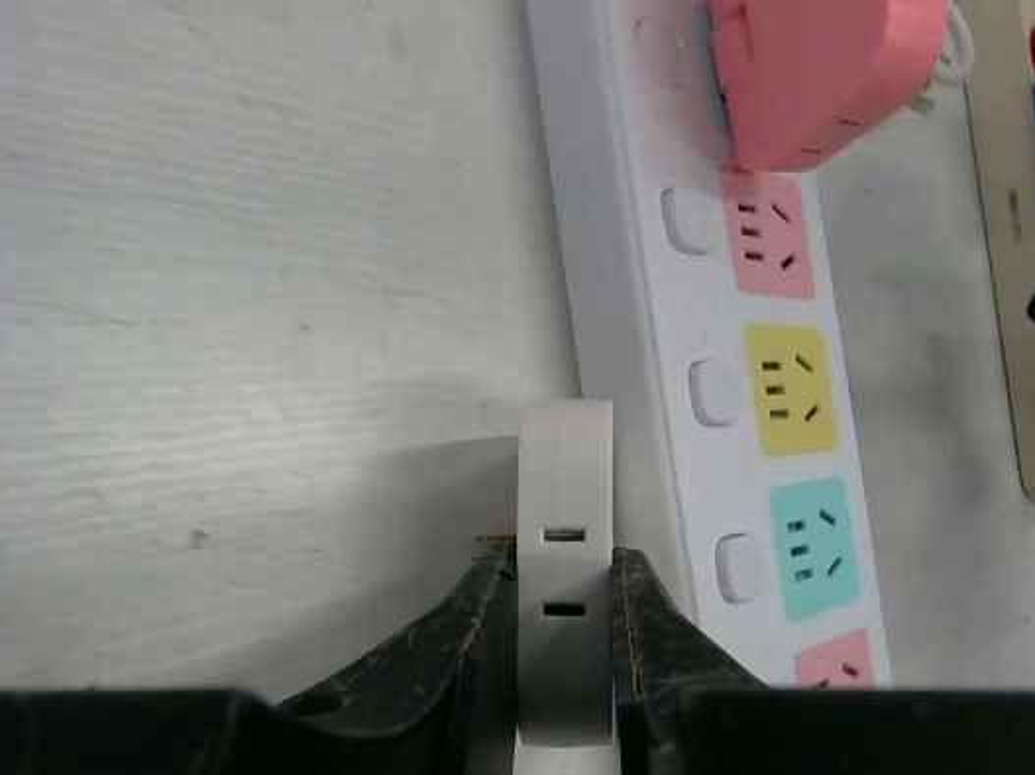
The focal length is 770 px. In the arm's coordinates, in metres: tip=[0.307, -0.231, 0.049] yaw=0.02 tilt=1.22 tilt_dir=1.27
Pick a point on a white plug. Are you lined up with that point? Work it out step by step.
White plug: at (566, 471)
Spot straight below the gripper: (479, 575)
Error right in the image: about -0.012 m, ignoring height (the point only appears right of the landing spot because of the viewpoint)
Error up in the image: about 0.014 m
Image right, in the arm's axes = (cos(yaw), sin(yaw)) = (cos(0.02), sin(0.02)) = (1.000, 0.020)
Image up, in the arm's axes = (-sin(yaw), cos(yaw)) = (-0.020, 1.000)
Move = error right * image right + error up * image up = -0.012 * (1.000, 0.020) + 0.014 * (-0.020, 1.000) = (-0.012, 0.014) m
Goal = tip + move = (0.307, -0.231) + (-0.012, 0.014) = (0.295, -0.217) m
Length of the move = sqrt((-0.012)^2 + 0.014^2) = 0.018 m
Lined up (within 0.02 m)? 0.018 < 0.02, so yes
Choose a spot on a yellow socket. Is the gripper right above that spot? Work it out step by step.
Yellow socket: at (792, 389)
Spot straight below the gripper: (479, 575)
Error right in the image: about 0.071 m
Error up in the image: about 0.051 m
Image right, in the arm's axes = (cos(yaw), sin(yaw)) = (cos(0.02), sin(0.02)) = (1.000, 0.020)
Image up, in the arm's axes = (-sin(yaw), cos(yaw)) = (-0.020, 1.000)
Move = error right * image right + error up * image up = 0.071 * (1.000, 0.020) + 0.051 * (-0.020, 1.000) = (0.070, 0.052) m
Goal = tip + move = (0.307, -0.231) + (0.070, 0.052) = (0.377, -0.179) m
Length of the move = sqrt(0.070^2 + 0.052^2) = 0.087 m
Lined up (within 0.02 m)? 0.087 >= 0.02, so no
